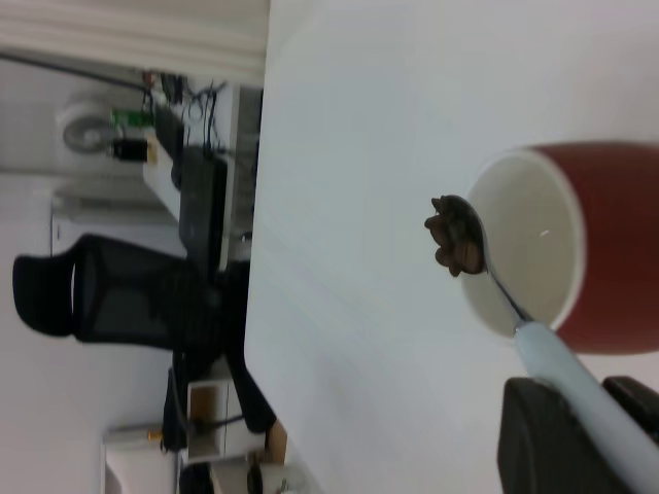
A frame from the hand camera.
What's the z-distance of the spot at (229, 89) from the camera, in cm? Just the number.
135

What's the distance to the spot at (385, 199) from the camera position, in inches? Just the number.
21

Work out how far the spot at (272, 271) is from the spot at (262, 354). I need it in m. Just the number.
0.12

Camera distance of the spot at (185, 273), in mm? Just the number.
2248

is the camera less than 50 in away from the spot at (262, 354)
Yes.

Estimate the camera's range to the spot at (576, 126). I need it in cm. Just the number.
34

